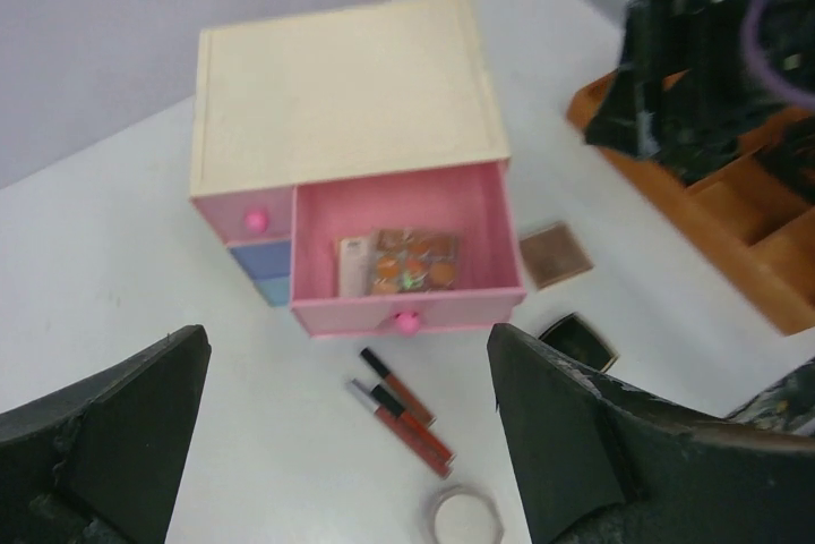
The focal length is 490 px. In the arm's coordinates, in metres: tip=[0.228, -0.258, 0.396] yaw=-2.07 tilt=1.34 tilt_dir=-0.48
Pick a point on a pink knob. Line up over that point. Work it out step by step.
Pink knob: pixel (408, 317)
Spot straight below the gripper: (383, 458)
Offset right in the image: about 0.025 m
Offset up in the image: about 0.071 m
Image right, in the arm's axes = (cos(yaw), sin(yaw)) = (cos(-2.07), sin(-2.07)) = (-0.479, -0.878)
Image up, in the arm's axes = (-sin(yaw), cos(yaw)) = (0.878, -0.479)
Move = offset right * image right + offset up * image up = 0.025 * (-0.479, -0.878) + 0.071 * (0.878, -0.479) = (0.050, -0.056) m
New position = tip + move = (0.228, -0.258) + (0.050, -0.056) = (0.278, -0.314) m
Length of the move = sqrt(0.050^2 + (-0.056)^2) = 0.075 m
Already lined up (within 0.02 m)? 0.075 >= 0.02, so no
